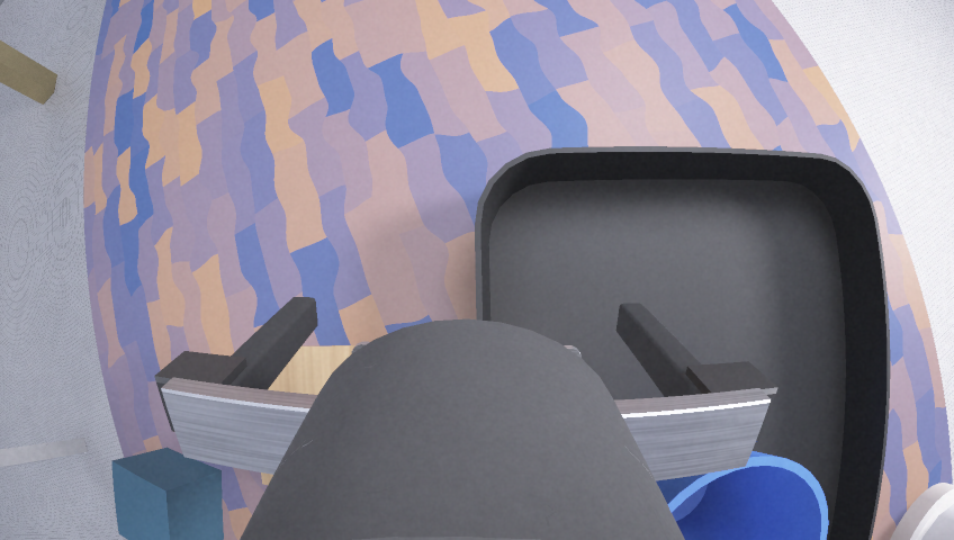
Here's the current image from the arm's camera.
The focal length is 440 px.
For the tool to point directly at the cup located at column 749, row 502, does it move up or down in the camera picture? Answer: down
camera image wise should i go up or down to be aiming at the cube located at column 167, row 497 Answer: down
How far is it, along the gripper's heading, from the fingertips to the tray located at column 713, row 282 in mm? Answer: 44
Which horizontal and vertical shift centers the end effector on the spot at pixel column 619, row 388 in mm? Count right and down as positive. Answer: (69, 50)
